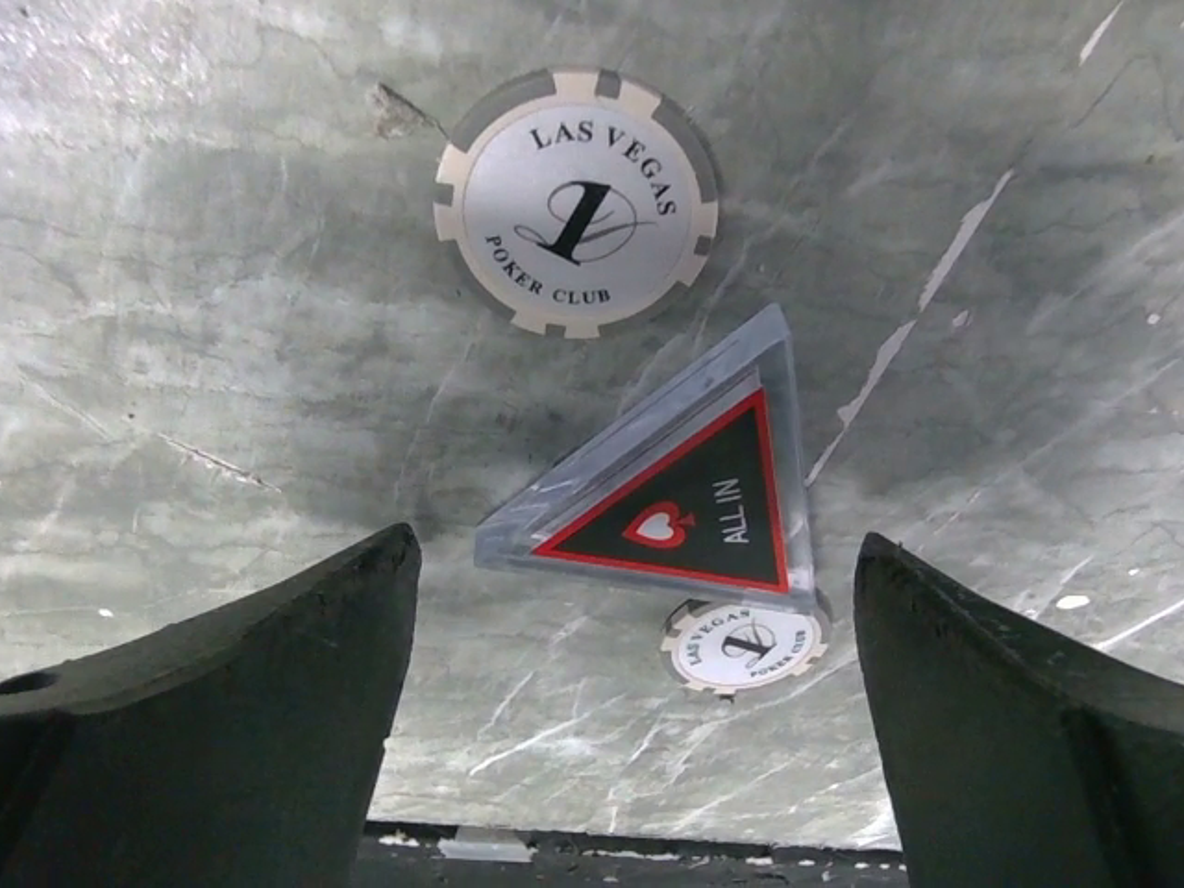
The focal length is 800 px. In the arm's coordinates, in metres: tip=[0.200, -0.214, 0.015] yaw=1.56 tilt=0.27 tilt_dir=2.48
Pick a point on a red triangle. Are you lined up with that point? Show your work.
Red triangle: at (689, 522)
Going straight down, the gripper lands at: (634, 542)
Gap right in the picture ≈ 0.010 m
Gap up in the picture ≈ 0.004 m
Picture right, in the arm's axes = (cos(yaw), sin(yaw)) = (cos(1.56), sin(1.56)) = (0.011, 1.000)
Picture up, in the arm's axes = (-sin(yaw), cos(yaw)) = (-1.000, 0.011)
Move = gap right * picture right + gap up * picture up = 0.010 * (0.011, 1.000) + 0.004 * (-1.000, 0.011) = (-0.004, 0.010) m
New position = tip + move = (0.200, -0.214) + (-0.004, 0.010) = (0.196, -0.204) m
Distance to move = sqrt((-0.004)^2 + 0.010^2) = 0.011 m
Lined up (within 0.02 m)? 0.011 < 0.02, so yes
